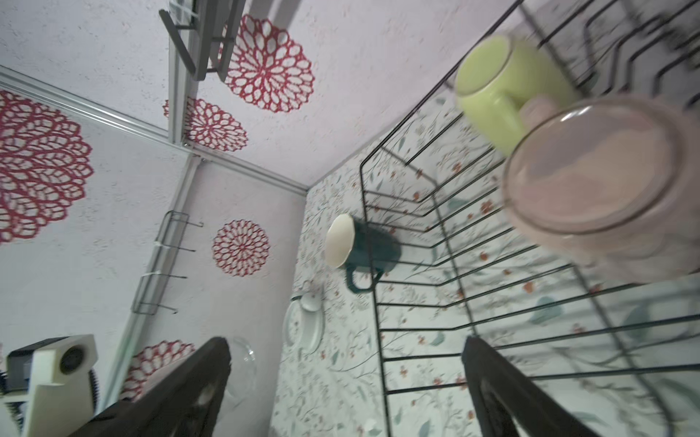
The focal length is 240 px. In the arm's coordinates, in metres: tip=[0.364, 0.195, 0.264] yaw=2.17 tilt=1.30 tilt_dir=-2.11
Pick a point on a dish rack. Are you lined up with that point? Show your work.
Dish rack: pixel (431, 170)
Going straight down, the gripper lands at: (583, 370)
Offset right in the picture ~ -0.084 m
Offset up in the picture ~ 0.278 m
Picture right, in the arm's axes = (cos(yaw), sin(yaw)) = (cos(2.17), sin(2.17)) = (-0.564, 0.826)
Picture up, in the arm's axes = (-sin(yaw), cos(yaw)) = (-0.826, -0.564)
Move = offset right * picture right + offset up * picture up = -0.084 * (-0.564, 0.826) + 0.278 * (-0.826, -0.564) = (-0.182, -0.226) m
Target = tip + move = (0.364, 0.195) + (-0.182, -0.226) = (0.182, -0.031) m
Distance to move = sqrt((-0.182)**2 + (-0.226)**2) = 0.290 m
Lined up (within 0.02 m)? 0.290 >= 0.02, so no
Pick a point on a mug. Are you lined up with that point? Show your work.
Mug: pixel (348, 234)
Going straight down, the gripper lands at: (583, 370)
Offset right in the picture ~ -0.189 m
Offset up in the picture ~ 0.180 m
Picture right, in the arm's axes = (cos(yaw), sin(yaw)) = (cos(2.17), sin(2.17)) = (-0.564, 0.826)
Picture up, in the arm's axes = (-sin(yaw), cos(yaw)) = (-0.826, -0.564)
Move = offset right * picture right + offset up * picture up = -0.189 * (-0.564, 0.826) + 0.180 * (-0.826, -0.564) = (-0.042, -0.258) m
Target = tip + move = (0.364, 0.195) + (-0.042, -0.258) = (0.322, -0.063) m
Distance to move = sqrt((-0.042)**2 + (-0.258)**2) = 0.261 m
Lined up (within 0.02 m)? 0.261 >= 0.02, so no
